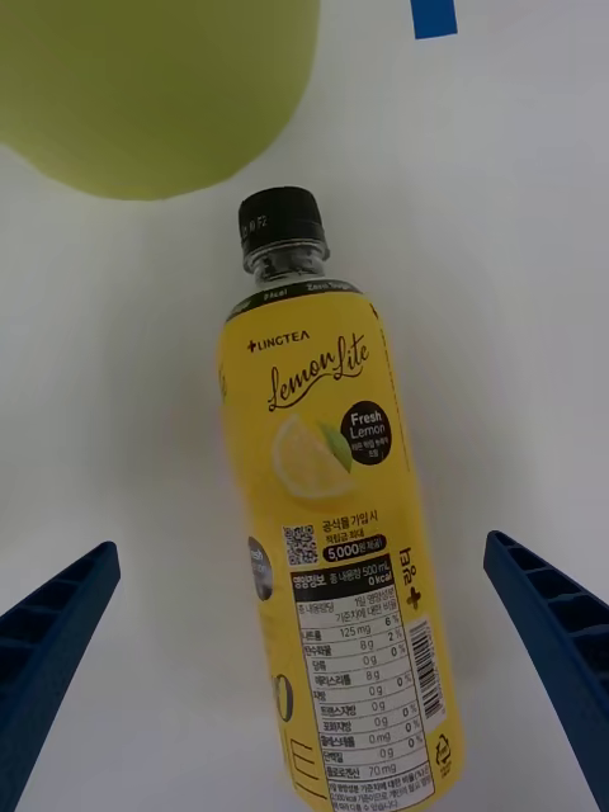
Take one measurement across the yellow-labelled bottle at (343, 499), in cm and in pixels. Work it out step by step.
Physical size: about 5.6 cm
Edge pixels: (249, 516), (416, 486)
Size in pixels = sqrt((416 - 249)^2 + (516 - 486)^2) = 170 px
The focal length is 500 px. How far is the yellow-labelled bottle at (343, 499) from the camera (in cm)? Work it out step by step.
Distance from the camera = focal length * physical size / size in pixels = 500 * 5.6 / 170 = 16.5 cm
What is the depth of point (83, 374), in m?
0.219
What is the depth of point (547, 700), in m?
0.206
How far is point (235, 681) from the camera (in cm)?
21.1
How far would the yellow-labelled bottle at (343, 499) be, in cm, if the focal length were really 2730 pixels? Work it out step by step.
Distance from the camera = focal length * physical size / size in pixels = 2730 * 5.6 / 170 = 89.9 cm
